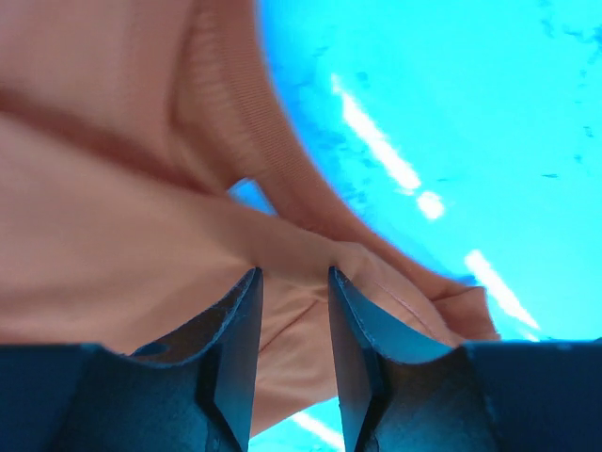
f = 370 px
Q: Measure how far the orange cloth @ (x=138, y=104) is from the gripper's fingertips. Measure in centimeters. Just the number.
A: 9
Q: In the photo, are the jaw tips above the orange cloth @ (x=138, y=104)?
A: no
